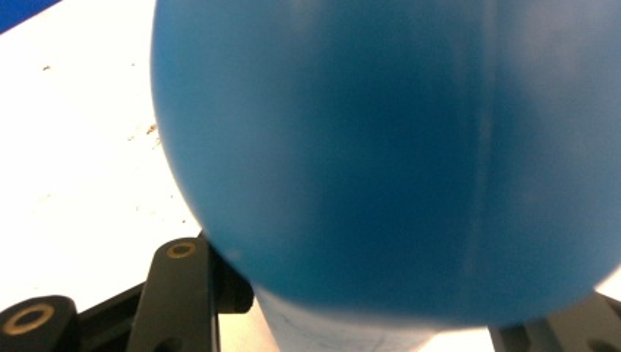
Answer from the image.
<question>What's nearer the camera in this picture, the point at (41, 179) or the point at (95, 285)? Answer in a sentence.</question>
<answer>Looking at the point at (41, 179) and the point at (95, 285), what sits nearer the lens is the point at (95, 285).</answer>
<question>Which has more distance from the camera: the point at (24, 101) or the point at (101, 216)? Answer in a sentence.</question>
<answer>Of the two, the point at (101, 216) and the point at (24, 101), the farther is the point at (24, 101).</answer>
<question>Tell me the distance from the camera to the point at (107, 235). A rough figure will do. Answer in a sentence.</question>
<answer>The distance from the camera to the point at (107, 235) is 191 mm.</answer>
<question>Are the camera and the point at (112, 181) separated by more than 110 mm? Answer yes or no.</question>
<answer>yes</answer>
<question>Depth of the point at (40, 131) from the viewer? A rough figure will do. Answer in a sentence.</question>
<answer>From the lens, the point at (40, 131) is about 239 mm away.</answer>
